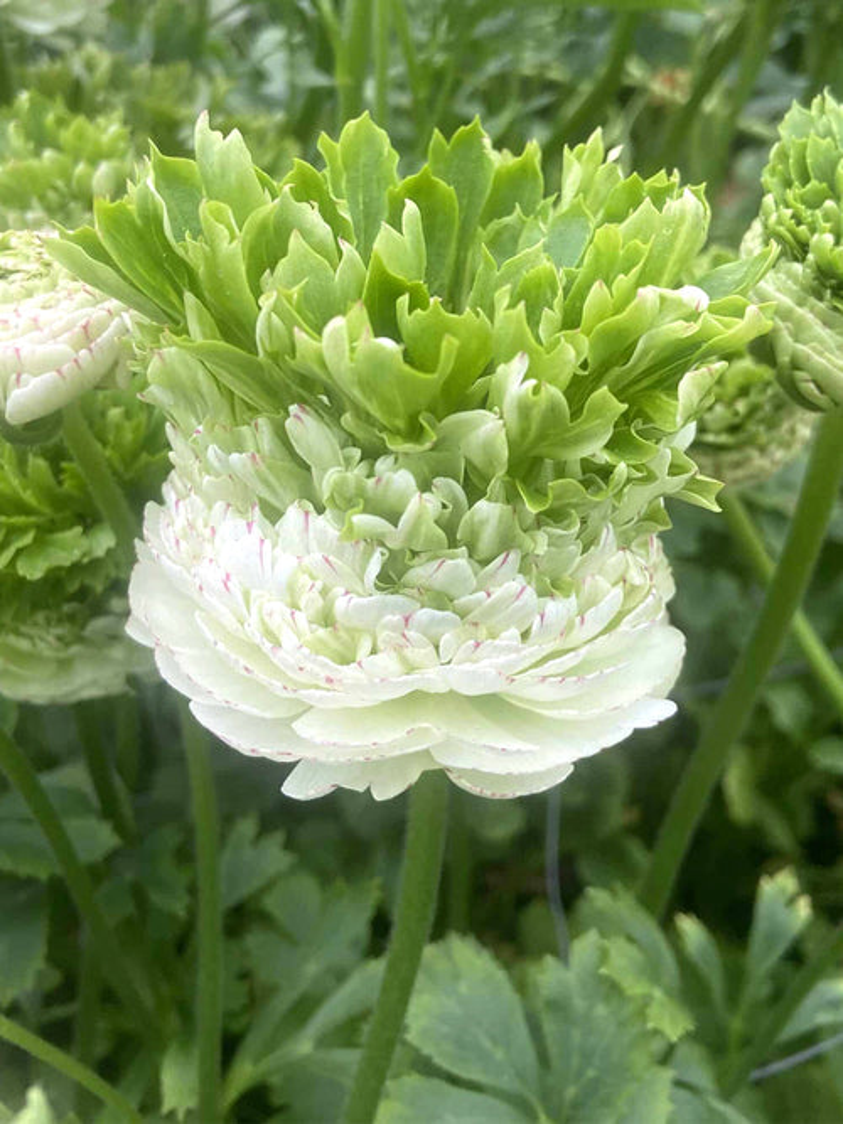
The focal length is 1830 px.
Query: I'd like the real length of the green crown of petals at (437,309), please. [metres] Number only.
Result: 0.078
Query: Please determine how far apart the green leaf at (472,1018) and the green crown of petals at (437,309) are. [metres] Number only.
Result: 0.158
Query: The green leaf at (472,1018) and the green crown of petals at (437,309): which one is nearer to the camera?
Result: green crown of petals
